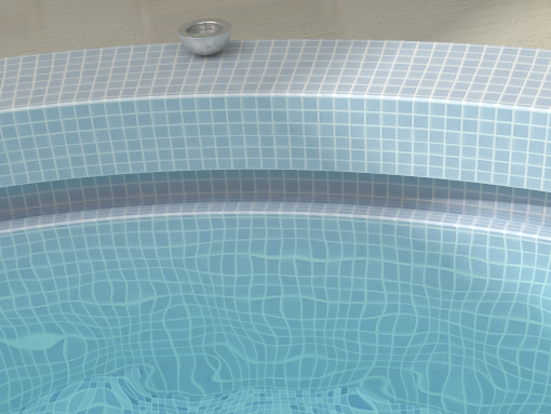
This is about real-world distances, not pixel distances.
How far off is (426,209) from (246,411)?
836mm

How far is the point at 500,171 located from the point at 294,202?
551 mm

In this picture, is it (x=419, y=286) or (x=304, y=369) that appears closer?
(x=304, y=369)

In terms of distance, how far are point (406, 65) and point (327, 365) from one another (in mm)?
830

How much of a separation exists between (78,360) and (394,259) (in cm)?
76

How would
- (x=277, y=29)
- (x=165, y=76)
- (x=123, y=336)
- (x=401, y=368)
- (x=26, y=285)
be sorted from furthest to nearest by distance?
(x=277, y=29) > (x=165, y=76) > (x=26, y=285) > (x=123, y=336) > (x=401, y=368)

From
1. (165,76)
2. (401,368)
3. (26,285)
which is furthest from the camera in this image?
(165,76)

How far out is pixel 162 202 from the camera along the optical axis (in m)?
2.55

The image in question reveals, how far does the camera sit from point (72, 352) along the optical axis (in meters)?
2.03

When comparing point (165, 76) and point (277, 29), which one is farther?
point (277, 29)

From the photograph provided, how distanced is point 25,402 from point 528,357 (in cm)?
101

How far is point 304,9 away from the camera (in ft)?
9.86

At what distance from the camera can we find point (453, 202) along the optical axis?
2.43 metres

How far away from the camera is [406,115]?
2.24m

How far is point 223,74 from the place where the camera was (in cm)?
240

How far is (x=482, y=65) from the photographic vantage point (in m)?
2.35

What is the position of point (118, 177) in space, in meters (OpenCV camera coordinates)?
(-0.41, -0.08, 2.53)

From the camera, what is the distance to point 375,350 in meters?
1.97

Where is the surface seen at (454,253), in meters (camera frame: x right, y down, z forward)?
(0.42, 0.11, 2.26)

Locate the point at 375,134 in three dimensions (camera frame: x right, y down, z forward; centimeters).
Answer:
(24, -17, 228)

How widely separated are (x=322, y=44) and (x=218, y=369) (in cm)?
98

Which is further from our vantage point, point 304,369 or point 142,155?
point 142,155

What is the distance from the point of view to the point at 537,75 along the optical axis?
2.28 meters
